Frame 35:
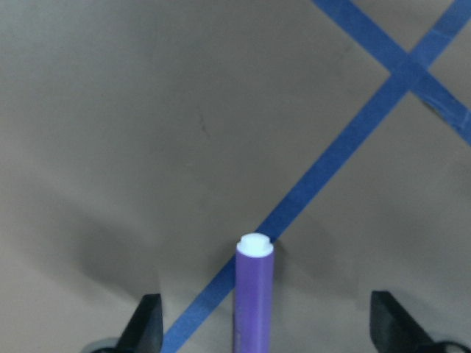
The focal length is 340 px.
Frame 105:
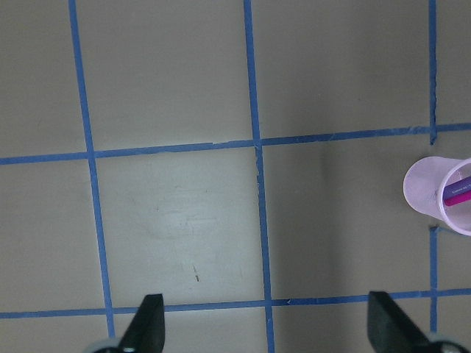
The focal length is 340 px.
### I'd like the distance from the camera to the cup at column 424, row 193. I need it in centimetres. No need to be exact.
I'd say 42 cm.

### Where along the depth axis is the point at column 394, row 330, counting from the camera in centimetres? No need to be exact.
Looks like 12 cm.

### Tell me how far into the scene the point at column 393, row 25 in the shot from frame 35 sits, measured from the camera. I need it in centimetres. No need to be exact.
I'd estimate 14 cm.

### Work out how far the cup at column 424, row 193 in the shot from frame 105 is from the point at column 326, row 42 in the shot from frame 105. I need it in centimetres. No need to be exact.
Approximately 23 cm.

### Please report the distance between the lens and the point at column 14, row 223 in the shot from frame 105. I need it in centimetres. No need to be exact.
51 cm.

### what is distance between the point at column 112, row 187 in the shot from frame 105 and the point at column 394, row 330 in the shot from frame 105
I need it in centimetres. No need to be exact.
Roughly 45 cm in a straight line.

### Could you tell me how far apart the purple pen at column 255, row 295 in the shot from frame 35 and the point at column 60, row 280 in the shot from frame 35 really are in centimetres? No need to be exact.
I get 9 cm.

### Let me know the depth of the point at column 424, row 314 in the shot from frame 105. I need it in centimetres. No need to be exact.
The point at column 424, row 314 in the shot from frame 105 sits about 50 cm away.

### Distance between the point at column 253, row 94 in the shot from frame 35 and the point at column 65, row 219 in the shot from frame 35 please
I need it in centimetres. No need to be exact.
About 9 cm apart.

